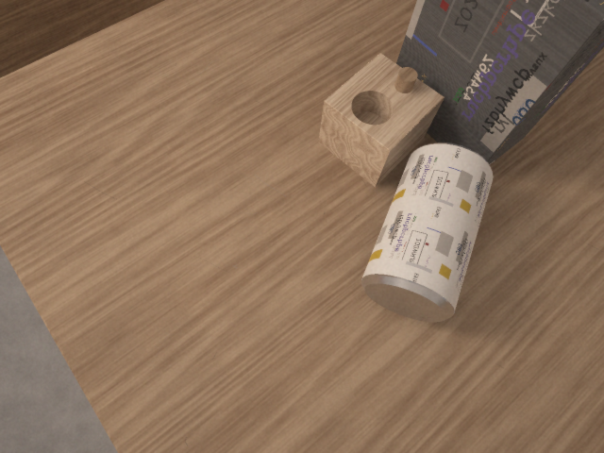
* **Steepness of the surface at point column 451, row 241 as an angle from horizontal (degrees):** 20 deg
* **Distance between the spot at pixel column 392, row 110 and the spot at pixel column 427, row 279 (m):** 0.143 m
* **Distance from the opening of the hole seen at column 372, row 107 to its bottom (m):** 0.026 m
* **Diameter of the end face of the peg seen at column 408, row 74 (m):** 0.015 m
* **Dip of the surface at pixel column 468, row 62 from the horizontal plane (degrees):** 90 deg
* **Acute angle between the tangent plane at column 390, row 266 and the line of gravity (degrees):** 52 deg
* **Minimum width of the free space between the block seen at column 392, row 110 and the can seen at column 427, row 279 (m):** 0.009 m
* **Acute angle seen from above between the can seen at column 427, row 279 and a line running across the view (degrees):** 67 deg
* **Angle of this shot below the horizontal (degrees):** 66 deg
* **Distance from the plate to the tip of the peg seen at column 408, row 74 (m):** 0.013 m
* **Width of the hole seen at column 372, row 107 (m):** 0.033 m
